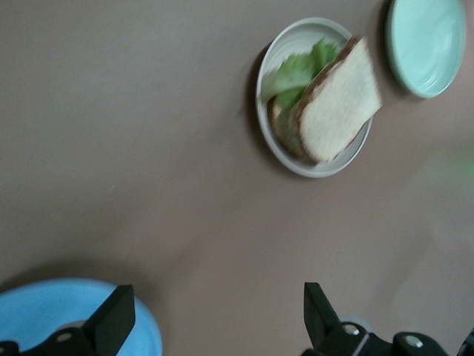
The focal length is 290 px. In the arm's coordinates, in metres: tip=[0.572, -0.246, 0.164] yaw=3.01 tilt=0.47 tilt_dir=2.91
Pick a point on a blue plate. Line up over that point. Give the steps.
Blue plate: pixel (38, 308)
Where the gripper would land: (159, 220)
Error right in the image ~ -0.116 m
Error up in the image ~ -0.063 m
Image right, in the arm's axes = (cos(yaw), sin(yaw)) = (cos(3.01), sin(3.01)) = (-0.991, 0.131)
Image up, in the arm's axes = (-sin(yaw), cos(yaw)) = (-0.131, -0.991)
Move = error right * image right + error up * image up = -0.116 * (-0.991, 0.131) + (-0.063) * (-0.131, -0.991) = (0.123, 0.047) m
Target = tip + move = (0.572, -0.246) + (0.123, 0.047) = (0.695, -0.199) m
Length of the move = sqrt(0.123**2 + 0.047**2) = 0.132 m
Already lined up (within 0.02 m)? 0.132 >= 0.02, so no
